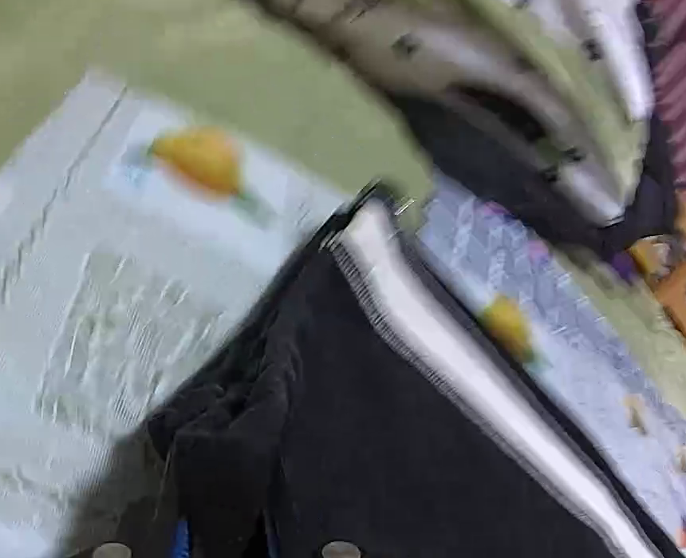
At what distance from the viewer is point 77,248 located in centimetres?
15.6

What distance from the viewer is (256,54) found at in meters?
0.424

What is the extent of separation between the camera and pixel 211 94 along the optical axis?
1.009 ft

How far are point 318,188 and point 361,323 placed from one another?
11.8cm

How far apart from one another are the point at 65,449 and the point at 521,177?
1.912 ft

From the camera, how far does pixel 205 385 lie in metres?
0.148

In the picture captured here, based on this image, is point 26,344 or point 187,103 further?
point 187,103

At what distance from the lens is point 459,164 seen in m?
0.527

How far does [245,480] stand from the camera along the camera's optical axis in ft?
0.323

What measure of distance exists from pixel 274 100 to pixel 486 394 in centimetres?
26.3

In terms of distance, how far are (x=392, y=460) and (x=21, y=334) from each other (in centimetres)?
14.2

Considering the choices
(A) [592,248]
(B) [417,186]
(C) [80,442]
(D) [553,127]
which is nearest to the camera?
(C) [80,442]

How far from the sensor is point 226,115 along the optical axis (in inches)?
11.76

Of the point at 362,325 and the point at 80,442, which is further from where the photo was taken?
the point at 362,325

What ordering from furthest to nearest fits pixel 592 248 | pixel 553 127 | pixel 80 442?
pixel 592 248, pixel 553 127, pixel 80 442

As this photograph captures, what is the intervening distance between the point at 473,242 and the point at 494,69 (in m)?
0.251

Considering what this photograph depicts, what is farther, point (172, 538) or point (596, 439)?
point (596, 439)

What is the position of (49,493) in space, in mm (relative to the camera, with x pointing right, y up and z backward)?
(-72, -54, -99)

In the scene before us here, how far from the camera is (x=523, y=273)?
464 mm

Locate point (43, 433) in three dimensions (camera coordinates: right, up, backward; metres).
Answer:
(-0.079, -0.041, -0.108)

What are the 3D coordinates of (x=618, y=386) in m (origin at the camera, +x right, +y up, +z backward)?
(0.307, -0.102, -0.464)

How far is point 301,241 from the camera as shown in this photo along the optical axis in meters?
0.250
